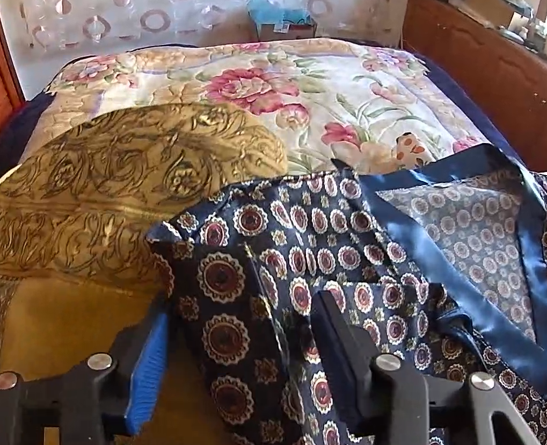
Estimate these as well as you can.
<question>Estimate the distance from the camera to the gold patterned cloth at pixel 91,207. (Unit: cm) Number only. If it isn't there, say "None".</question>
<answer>13.9</answer>
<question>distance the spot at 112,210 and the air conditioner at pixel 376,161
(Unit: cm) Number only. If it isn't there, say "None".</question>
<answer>None</answer>
